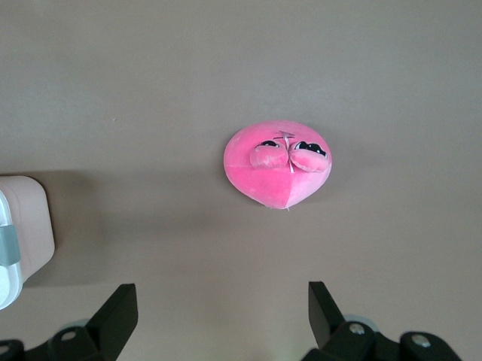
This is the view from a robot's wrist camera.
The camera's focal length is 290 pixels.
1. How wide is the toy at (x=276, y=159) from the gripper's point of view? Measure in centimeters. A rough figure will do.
About 17 cm, judging by the image.
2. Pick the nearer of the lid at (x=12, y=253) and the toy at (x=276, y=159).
The toy is nearer the lens.
